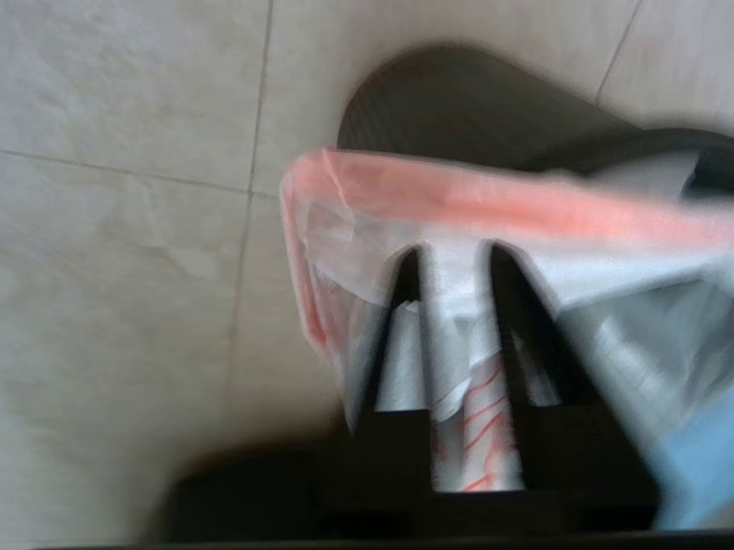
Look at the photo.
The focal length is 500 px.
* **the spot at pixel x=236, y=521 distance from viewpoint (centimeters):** 58.5
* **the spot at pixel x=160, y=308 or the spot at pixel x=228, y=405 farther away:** spot at pixel x=228, y=405
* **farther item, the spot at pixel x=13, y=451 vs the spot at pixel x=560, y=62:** spot at pixel x=13, y=451
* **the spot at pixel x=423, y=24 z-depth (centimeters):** 41.9
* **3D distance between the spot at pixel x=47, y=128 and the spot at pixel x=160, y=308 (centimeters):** 20.1
